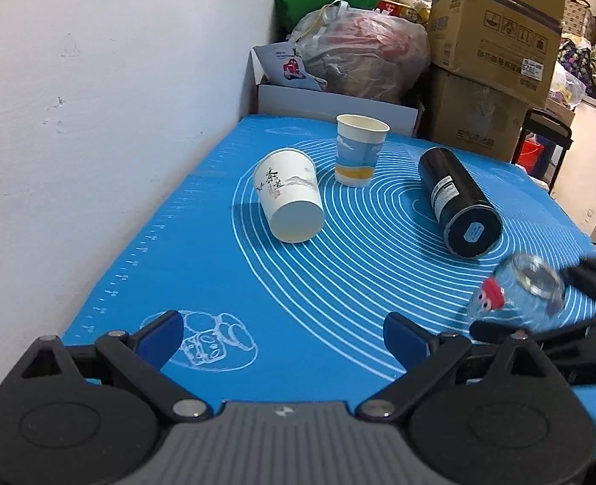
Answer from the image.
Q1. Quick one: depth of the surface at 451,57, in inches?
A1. 21.2in

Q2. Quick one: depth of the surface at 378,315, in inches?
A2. 9.5in

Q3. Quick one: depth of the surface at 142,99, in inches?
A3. 10.8in

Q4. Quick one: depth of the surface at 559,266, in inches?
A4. 12.7in

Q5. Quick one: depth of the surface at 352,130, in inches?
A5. 14.5in

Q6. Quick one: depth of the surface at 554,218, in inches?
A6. 17.2in

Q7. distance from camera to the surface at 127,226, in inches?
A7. 11.6in

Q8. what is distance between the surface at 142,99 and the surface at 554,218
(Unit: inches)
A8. 25.7in

